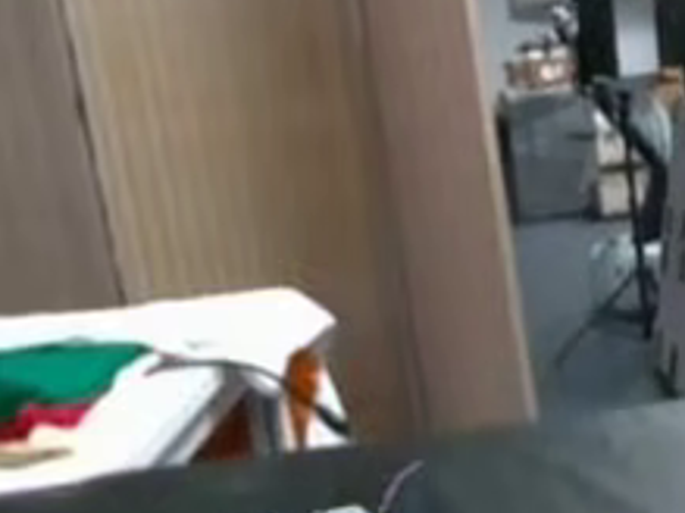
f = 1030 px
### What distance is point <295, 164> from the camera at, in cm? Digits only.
194.1

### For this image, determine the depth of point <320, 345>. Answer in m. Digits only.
1.285

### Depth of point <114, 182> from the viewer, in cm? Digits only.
183.3

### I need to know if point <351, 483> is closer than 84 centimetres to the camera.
Yes.

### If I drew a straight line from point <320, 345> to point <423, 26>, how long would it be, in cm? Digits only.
60.2

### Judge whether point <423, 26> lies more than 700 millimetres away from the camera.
Yes.

